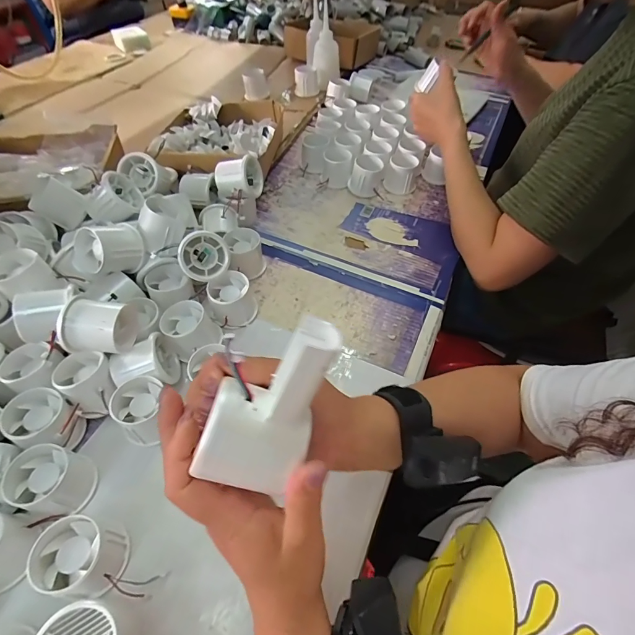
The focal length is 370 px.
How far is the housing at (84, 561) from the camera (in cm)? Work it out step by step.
Edge pixels: (27, 557), (129, 557)
Real size ≈ 8.2 cm
Size in pixels = 129 - 27 = 102 px
Depth = focal length * real size / size in pixels = 370 * 8.2 / 102 = 29.7 cm
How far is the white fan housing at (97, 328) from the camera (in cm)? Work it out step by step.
Edge pixels: (56, 324), (139, 324)
Real size ≈ 8.4 cm
Size in pixels = 139 - 56 = 83 px
Depth = focal length * real size / size in pixels = 370 * 8.4 / 83 = 37.4 cm
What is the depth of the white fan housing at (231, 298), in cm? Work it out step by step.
Edge pixels: (231, 270), (231, 327)
Real size ≈ 7.2 cm
Size in pixels = 327 - 270 = 57 px
Depth = focal length * real size / size in pixels = 370 * 7.2 / 57 = 46.7 cm
